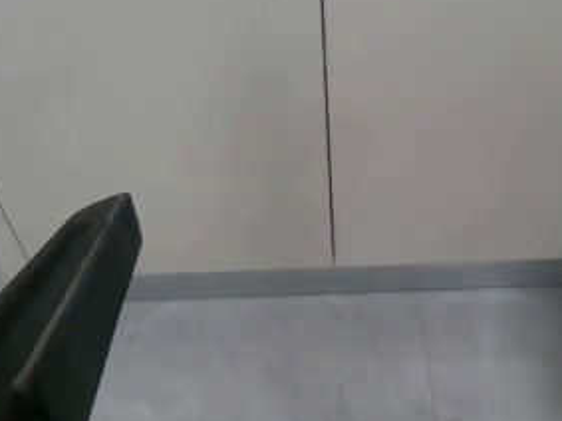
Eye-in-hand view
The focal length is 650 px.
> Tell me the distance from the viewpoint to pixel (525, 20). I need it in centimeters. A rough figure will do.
roughly 65 centimeters
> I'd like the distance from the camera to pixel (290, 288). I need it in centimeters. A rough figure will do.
roughly 101 centimeters
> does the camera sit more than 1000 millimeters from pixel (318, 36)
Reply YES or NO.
NO
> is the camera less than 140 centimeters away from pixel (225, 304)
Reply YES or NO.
YES
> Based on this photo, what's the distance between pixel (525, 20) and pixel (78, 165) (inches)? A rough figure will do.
roughly 21 inches
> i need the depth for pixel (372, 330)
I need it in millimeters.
roughly 954 millimeters
